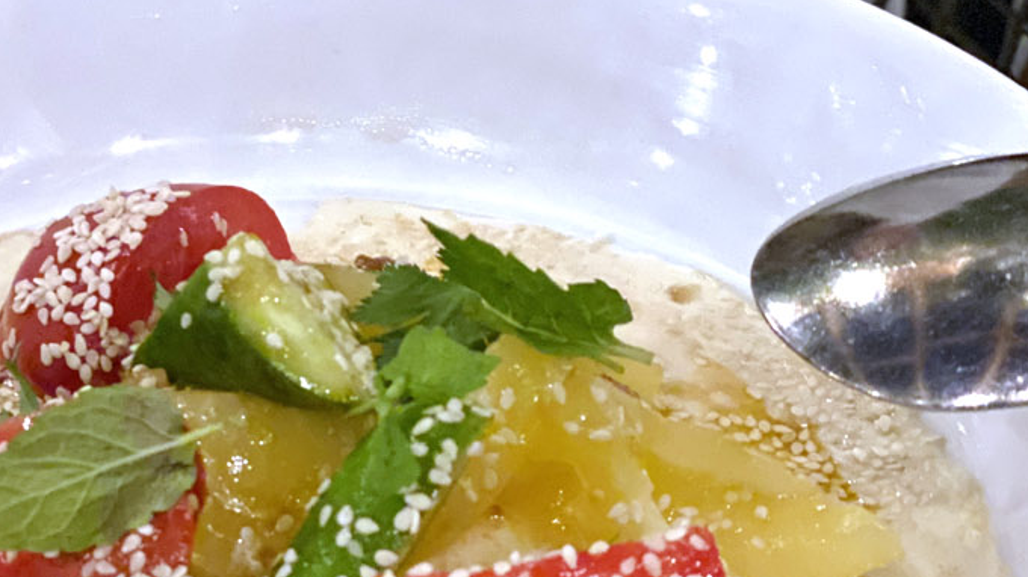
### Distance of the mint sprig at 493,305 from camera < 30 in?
yep

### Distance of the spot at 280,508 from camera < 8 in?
nope

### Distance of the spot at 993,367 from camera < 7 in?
nope

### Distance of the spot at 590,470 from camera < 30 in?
yep

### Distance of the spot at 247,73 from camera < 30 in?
yep

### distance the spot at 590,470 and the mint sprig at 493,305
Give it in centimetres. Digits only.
2.7

